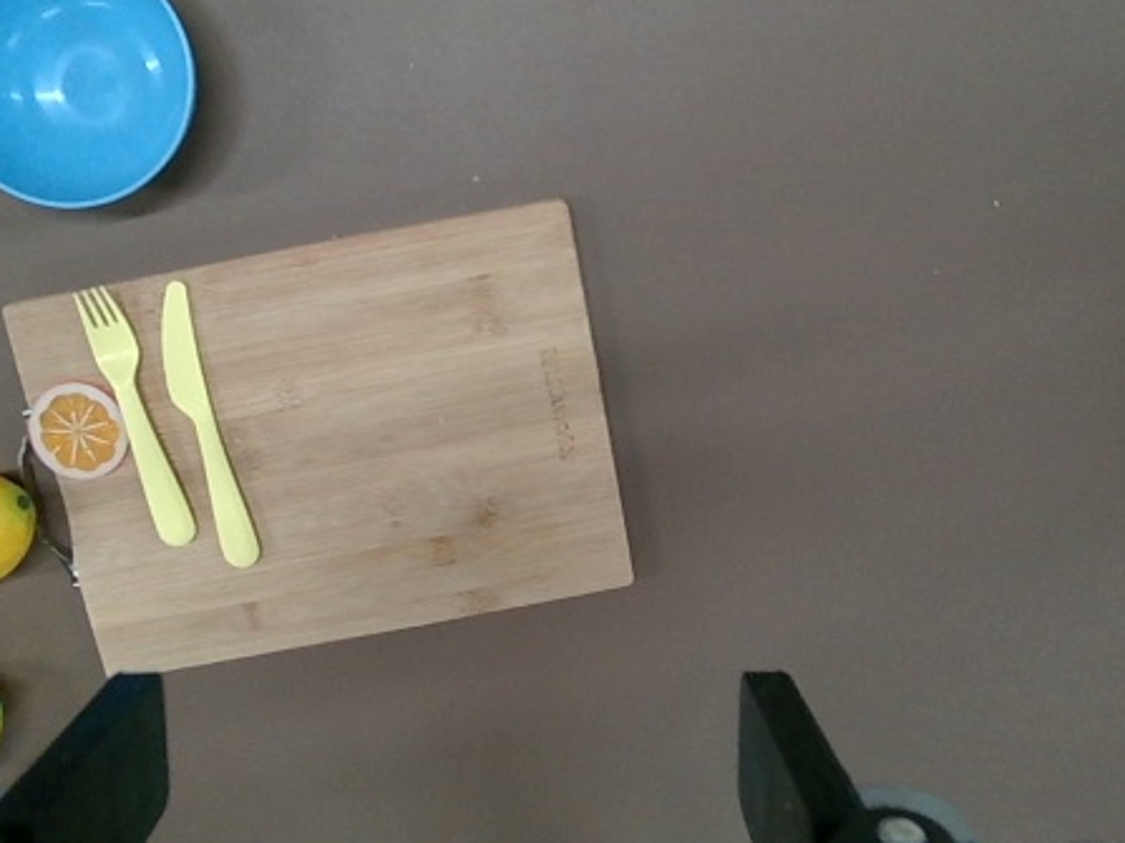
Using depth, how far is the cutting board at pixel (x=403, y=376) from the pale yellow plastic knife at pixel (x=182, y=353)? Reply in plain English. Between the cutting board at pixel (x=403, y=376) and the pale yellow plastic knife at pixel (x=182, y=353), the distance is 12.7 centimeters.
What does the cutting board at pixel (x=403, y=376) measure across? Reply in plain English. The cutting board at pixel (x=403, y=376) is approximately 32.1 centimeters in width.
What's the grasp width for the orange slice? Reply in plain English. From the image, the width of the orange slice is estimated at 5.6 centimeters.
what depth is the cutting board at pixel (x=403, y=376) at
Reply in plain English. Seen from the camera, the cutting board at pixel (x=403, y=376) lies at a depth of 56.7 centimeters.
